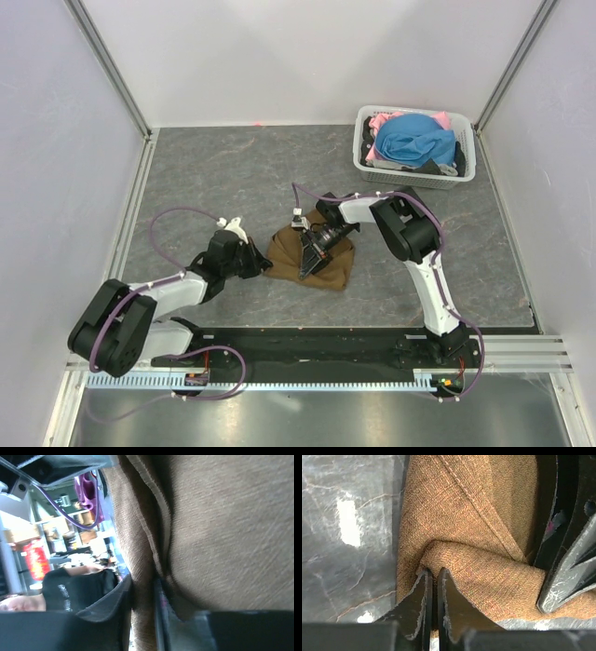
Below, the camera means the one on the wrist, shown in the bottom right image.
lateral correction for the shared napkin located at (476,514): right
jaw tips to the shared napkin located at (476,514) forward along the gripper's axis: 0.029 meters
